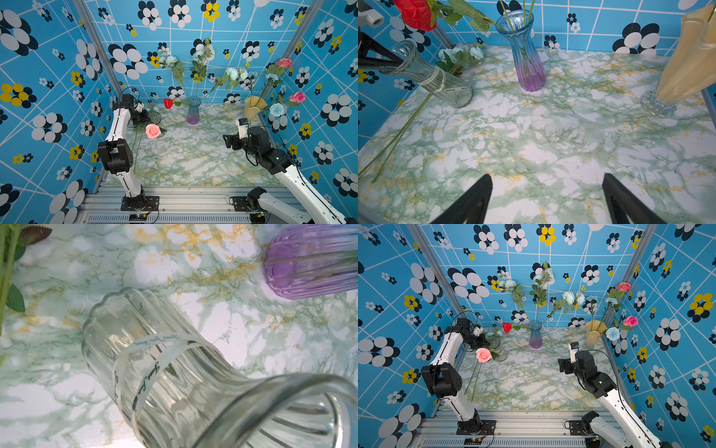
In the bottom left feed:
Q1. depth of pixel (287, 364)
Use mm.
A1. 443 millimetres

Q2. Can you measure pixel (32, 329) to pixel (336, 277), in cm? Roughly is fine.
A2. 37 centimetres

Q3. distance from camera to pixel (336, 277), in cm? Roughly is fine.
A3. 32 centimetres

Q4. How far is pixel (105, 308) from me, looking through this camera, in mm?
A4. 249 millimetres

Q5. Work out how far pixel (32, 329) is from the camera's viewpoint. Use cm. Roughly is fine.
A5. 22 centimetres

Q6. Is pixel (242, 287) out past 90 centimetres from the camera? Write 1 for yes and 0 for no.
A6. 0

